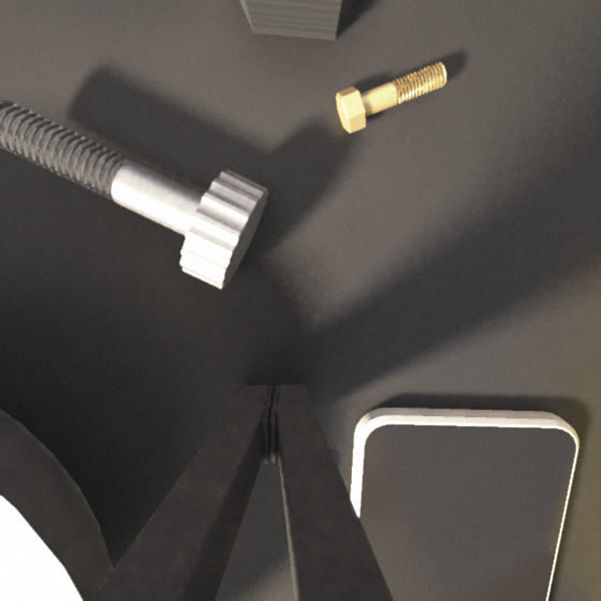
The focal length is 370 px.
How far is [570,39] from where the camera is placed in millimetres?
101

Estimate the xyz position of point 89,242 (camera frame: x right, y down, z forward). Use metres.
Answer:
(-0.065, -0.018, 0.113)

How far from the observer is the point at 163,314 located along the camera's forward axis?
11.8cm

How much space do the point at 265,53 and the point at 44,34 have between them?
0.199ft

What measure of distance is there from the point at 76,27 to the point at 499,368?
0.526 feet

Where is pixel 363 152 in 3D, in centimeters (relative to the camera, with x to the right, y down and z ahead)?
(1.8, -4.3, 10.7)

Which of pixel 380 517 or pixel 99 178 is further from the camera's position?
pixel 380 517

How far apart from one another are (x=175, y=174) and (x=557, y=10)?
4.48 inches

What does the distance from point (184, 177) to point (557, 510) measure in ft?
0.52

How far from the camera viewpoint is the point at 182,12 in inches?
3.94

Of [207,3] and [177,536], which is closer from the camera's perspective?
[177,536]

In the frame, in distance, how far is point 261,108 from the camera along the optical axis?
0.10m

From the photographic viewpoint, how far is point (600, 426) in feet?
0.41

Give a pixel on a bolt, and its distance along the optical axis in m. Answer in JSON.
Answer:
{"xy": [146, 191], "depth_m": 0.090}

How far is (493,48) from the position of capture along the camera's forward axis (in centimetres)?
10.1

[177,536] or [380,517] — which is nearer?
[177,536]

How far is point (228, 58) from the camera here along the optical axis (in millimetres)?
102

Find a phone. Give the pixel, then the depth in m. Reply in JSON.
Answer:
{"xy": [464, 500], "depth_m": 0.122}

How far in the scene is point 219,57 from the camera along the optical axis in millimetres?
102
